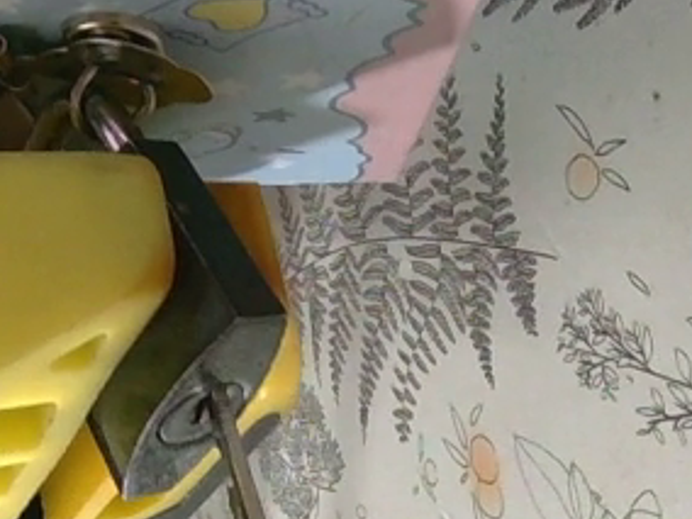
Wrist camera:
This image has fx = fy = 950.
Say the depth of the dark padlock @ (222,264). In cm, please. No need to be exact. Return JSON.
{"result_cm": 10}
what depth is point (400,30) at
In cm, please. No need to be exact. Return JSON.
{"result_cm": 11}
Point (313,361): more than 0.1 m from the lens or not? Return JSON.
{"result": true}
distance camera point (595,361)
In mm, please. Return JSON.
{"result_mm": 164}
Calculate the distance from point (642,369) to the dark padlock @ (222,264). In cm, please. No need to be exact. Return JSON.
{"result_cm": 8}
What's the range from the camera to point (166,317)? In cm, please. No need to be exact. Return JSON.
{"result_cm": 10}
